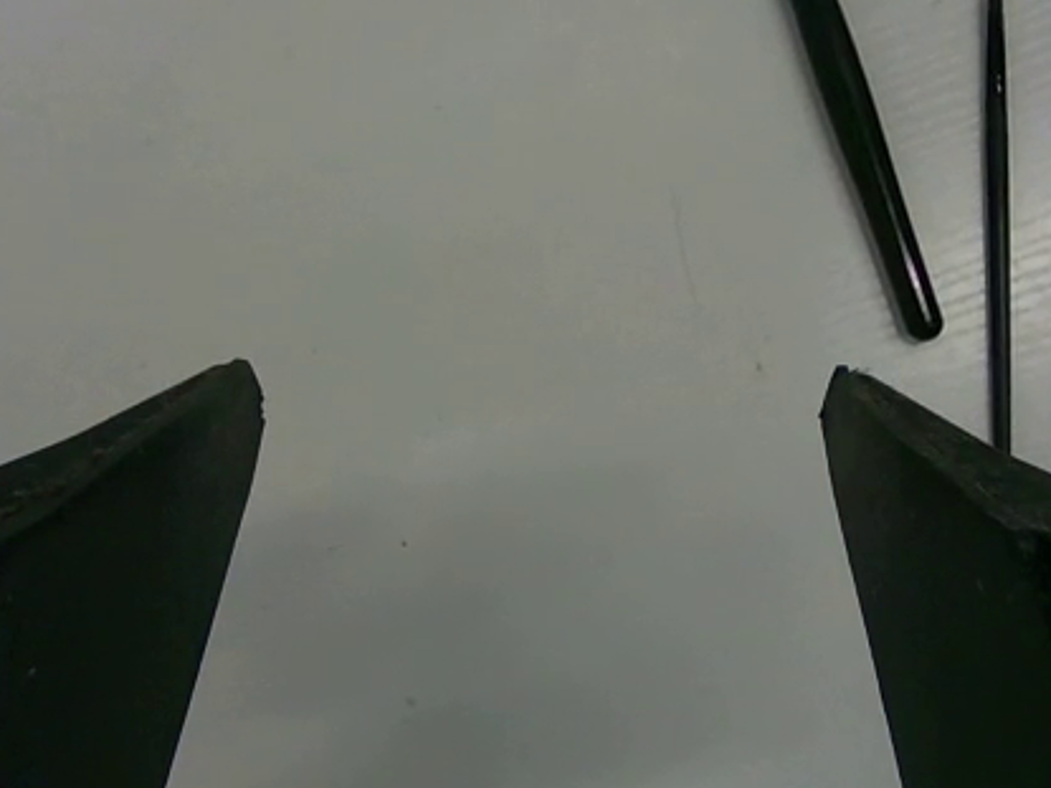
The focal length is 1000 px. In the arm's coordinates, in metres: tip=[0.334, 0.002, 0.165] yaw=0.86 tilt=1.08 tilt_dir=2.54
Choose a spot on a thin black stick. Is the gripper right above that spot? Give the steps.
Thin black stick: pixel (999, 312)
Going straight down, the gripper lands at: (663, 425)
Offset right in the picture: about 0.099 m
Offset up in the picture: about 0.031 m
Picture right, in the arm's axes = (cos(yaw), sin(yaw)) = (cos(0.86), sin(0.86)) = (0.652, 0.758)
Picture up, in the arm's axes = (-sin(yaw), cos(yaw)) = (-0.758, 0.652)
Move = offset right * picture right + offset up * picture up = 0.099 * (0.652, 0.758) + 0.031 * (-0.758, 0.652) = (0.041, 0.095) m
Goal = tip + move = (0.334, 0.002) + (0.041, 0.095) = (0.375, 0.097) m
Length of the move = sqrt(0.041^2 + 0.095^2) = 0.103 m
Lined up (within 0.02 m)? 0.103 >= 0.02, so no
